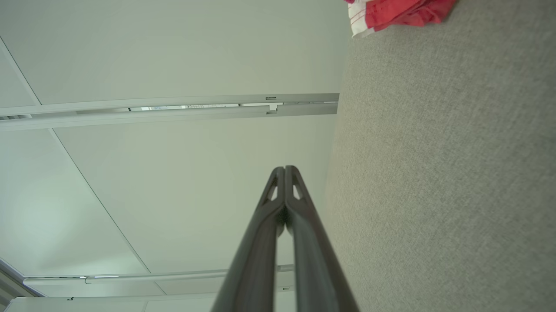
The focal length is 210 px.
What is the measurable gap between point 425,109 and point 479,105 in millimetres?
44

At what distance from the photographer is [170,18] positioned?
0.565m

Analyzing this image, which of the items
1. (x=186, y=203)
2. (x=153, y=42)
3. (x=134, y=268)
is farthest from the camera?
(x=134, y=268)

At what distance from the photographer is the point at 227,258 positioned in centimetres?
117.0

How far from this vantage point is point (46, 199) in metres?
0.815

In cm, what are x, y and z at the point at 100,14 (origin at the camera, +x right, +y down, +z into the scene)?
(-48.0, -38.4, 54.5)

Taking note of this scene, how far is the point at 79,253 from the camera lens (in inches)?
39.79

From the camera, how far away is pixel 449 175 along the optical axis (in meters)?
0.150

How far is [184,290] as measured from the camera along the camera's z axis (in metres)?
1.259

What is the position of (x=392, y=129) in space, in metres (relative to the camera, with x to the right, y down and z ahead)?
(0.114, -0.027, 0.214)

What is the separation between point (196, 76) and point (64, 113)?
1.527 feet

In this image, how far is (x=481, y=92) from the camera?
124 mm

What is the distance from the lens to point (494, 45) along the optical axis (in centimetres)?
11.5

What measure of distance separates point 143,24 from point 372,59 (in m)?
0.627

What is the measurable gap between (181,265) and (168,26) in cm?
114.0

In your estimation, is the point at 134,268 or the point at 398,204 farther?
the point at 134,268

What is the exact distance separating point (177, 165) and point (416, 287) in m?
0.791

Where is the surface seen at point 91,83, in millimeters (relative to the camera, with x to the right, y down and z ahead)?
(-581, -228, 640)

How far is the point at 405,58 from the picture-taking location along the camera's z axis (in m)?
0.191

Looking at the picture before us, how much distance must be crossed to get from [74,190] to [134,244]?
378 mm

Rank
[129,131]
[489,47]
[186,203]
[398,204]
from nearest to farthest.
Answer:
[489,47], [398,204], [129,131], [186,203]

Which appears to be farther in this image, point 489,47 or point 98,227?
point 98,227
